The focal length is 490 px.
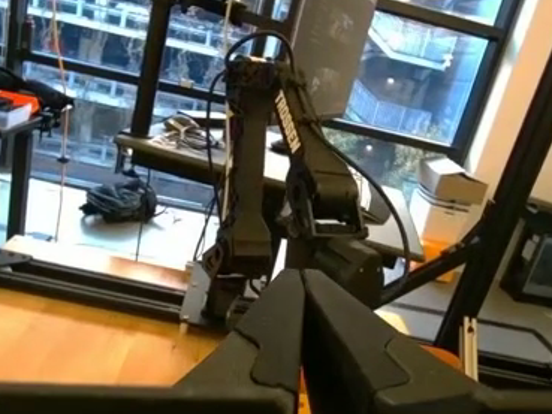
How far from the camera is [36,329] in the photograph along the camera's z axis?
2.150 ft

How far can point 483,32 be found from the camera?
11.502 feet

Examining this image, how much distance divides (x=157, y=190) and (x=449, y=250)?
2900 millimetres

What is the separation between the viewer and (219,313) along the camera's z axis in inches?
29.13

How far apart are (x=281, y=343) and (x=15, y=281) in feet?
2.549

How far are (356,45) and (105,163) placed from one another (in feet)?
8.647

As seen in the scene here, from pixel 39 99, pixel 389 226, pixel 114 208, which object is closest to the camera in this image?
pixel 389 226

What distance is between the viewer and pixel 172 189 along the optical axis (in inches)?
134.98

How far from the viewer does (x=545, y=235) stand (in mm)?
3421

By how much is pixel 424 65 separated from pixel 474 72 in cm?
38.4

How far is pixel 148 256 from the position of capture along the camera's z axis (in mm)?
2726

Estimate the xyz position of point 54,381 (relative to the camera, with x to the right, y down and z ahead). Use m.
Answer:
(-0.271, 0.214, 0.575)

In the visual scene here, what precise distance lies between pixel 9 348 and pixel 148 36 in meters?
0.838

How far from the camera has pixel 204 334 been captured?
2.448ft

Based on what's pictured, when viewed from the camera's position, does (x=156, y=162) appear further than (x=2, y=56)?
No

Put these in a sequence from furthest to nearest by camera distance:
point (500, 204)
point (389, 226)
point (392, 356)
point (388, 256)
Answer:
point (389, 226) > point (388, 256) > point (500, 204) > point (392, 356)

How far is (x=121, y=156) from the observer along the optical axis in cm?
124.5

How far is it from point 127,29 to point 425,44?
6.963ft

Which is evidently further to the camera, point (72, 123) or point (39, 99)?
point (72, 123)

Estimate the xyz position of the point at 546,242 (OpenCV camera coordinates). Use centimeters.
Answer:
(186.9, 24.8, 341.2)

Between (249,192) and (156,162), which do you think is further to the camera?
(156,162)

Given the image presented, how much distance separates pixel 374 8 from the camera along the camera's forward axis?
1.347 meters

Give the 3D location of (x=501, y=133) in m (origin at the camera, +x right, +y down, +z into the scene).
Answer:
(1.490, -0.485, 3.254)
